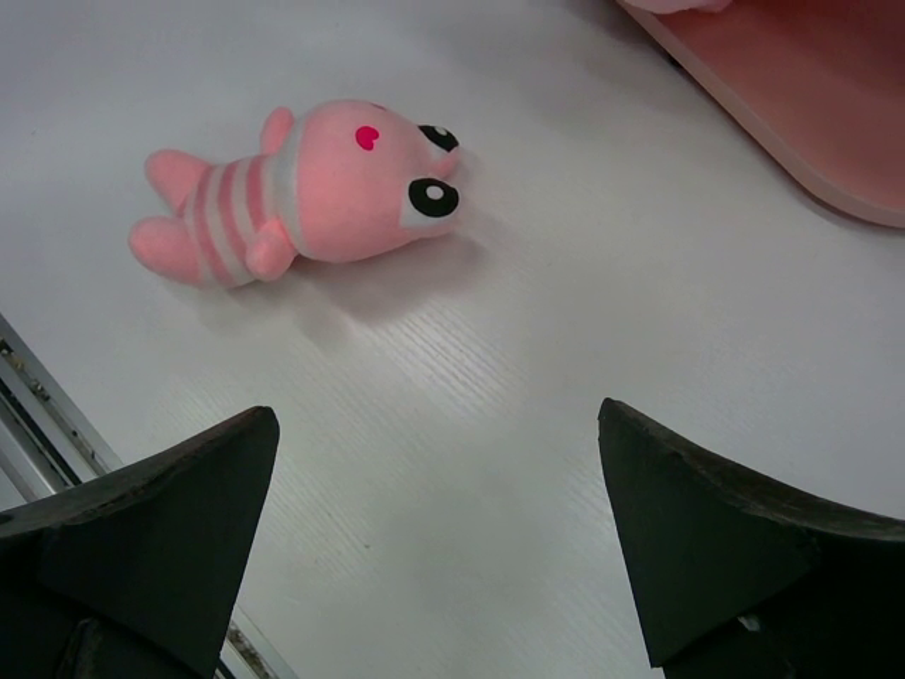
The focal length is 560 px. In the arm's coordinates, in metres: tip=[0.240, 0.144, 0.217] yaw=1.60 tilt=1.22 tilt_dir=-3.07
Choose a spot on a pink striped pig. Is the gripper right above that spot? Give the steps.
Pink striped pig: at (344, 184)
Going straight down, the gripper lands at: (484, 486)
Gap right in the picture ≈ -0.066 m
Gap up in the picture ≈ 0.150 m
Picture right, in the arm's axes = (cos(yaw), sin(yaw)) = (cos(1.60), sin(1.60)) = (-0.029, 1.000)
Picture up, in the arm's axes = (-sin(yaw), cos(yaw)) = (-1.000, -0.029)
Move = gap right × picture right + gap up × picture up = -0.066 × (-0.029, 1.000) + 0.150 × (-1.000, -0.029) = (-0.148, -0.070) m
New position = tip + move = (0.240, 0.144) + (-0.148, -0.070) = (0.092, 0.074) m
Distance to move = √((-0.148)² + (-0.070)²) = 0.164 m
Lined up (within 0.02 m)? 0.164 ≥ 0.02, so no
